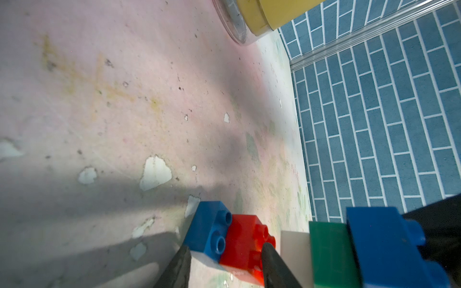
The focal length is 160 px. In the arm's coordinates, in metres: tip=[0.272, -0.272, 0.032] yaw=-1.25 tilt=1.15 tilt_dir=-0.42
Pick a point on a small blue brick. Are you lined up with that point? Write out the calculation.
Small blue brick: at (205, 236)
Where the gripper would land, going straight down: (225, 245)
Error right in the picture ≈ -0.010 m
Error up in the picture ≈ 0.005 m
Picture right, in the arm's axes = (cos(yaw), sin(yaw)) = (cos(-1.25), sin(-1.25)) = (0.315, -0.949)
Picture up, in the arm's axes = (-sin(yaw), cos(yaw)) = (0.949, 0.315)
Move = error right × picture right + error up × picture up = -0.010 × (0.315, -0.949) + 0.005 × (0.949, 0.315) = (0.002, 0.011) m
New position = tip + move = (0.272, -0.272) + (0.002, 0.011) = (0.274, -0.261) m
Distance to move = √(0.002² + 0.011²) = 0.011 m
Lined up (within 0.02 m)? 0.011 < 0.02, so yes
